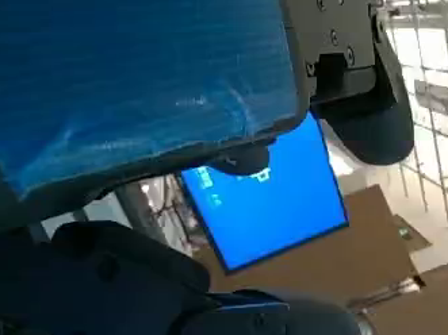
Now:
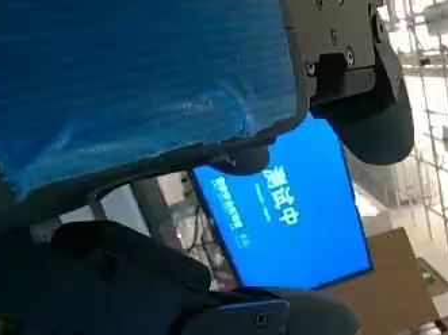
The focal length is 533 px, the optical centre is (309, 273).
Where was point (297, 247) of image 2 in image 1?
[270, 206]
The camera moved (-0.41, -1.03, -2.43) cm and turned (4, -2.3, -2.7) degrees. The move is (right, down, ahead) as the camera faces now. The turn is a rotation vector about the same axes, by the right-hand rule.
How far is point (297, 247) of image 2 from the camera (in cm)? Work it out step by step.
Match in image 1: (270, 206)
Lens distortion: small
Without the rotation = (270, 206) rotated by (-4, 2.3, 2.7) degrees = (294, 242)
Shift in y = 242 − 247 = -5 px, too small to triangulate
Depth ≈ 120.5 cm
